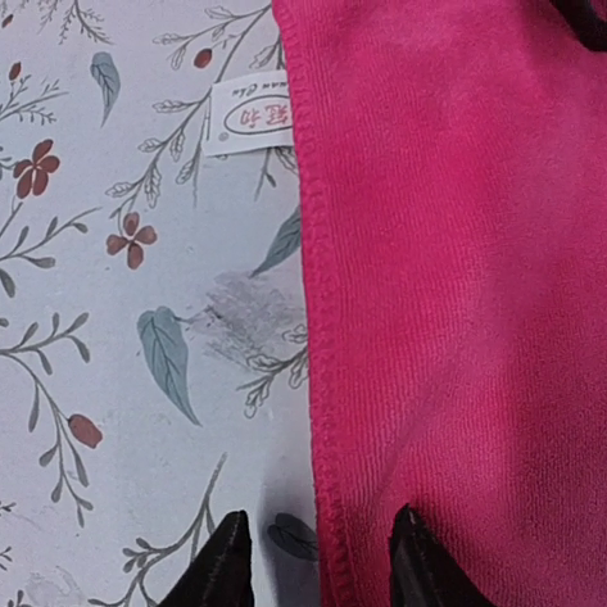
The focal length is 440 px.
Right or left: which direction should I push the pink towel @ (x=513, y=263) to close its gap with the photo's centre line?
left

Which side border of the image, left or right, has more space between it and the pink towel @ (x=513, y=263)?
left

